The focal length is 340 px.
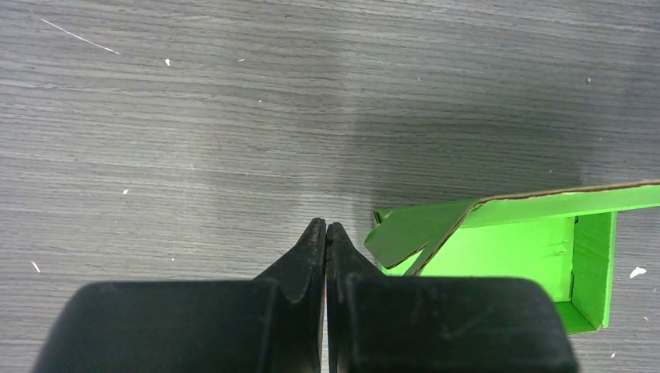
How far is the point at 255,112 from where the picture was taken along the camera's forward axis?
17.6cm

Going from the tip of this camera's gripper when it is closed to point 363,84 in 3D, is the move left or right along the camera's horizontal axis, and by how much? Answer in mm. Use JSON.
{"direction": "right", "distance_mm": 20}

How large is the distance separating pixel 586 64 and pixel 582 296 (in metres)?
0.138

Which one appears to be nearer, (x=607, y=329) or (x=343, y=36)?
(x=343, y=36)

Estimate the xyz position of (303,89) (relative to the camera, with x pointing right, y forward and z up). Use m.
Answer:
(-0.014, 0.175, 0.052)

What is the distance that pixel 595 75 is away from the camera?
0.604ft

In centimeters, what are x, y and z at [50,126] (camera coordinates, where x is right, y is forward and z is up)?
(-14.3, 17.0, 3.2)

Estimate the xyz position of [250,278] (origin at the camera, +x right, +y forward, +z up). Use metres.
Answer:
(-0.047, 0.198, -0.053)

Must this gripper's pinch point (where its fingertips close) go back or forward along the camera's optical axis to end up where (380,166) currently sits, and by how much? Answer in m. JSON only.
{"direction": "forward", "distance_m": 0.038}

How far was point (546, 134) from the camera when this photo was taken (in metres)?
0.190

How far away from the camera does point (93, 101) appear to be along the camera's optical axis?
169mm

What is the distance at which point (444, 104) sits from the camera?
18.2 cm

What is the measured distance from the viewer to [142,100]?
0.171m

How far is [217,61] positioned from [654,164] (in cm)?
25.7

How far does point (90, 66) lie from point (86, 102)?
1.8 centimetres

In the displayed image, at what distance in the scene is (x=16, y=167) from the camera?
0.570 feet

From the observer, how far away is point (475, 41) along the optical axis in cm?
17.6

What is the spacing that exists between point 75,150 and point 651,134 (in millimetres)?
322

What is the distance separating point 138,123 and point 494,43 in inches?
7.53

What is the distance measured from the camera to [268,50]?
16.9 centimetres

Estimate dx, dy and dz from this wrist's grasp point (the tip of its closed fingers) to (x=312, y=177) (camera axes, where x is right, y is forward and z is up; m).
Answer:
(-0.007, 0.037, 0.024)

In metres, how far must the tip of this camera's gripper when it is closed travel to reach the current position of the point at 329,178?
0.045

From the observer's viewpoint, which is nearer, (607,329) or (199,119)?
(199,119)
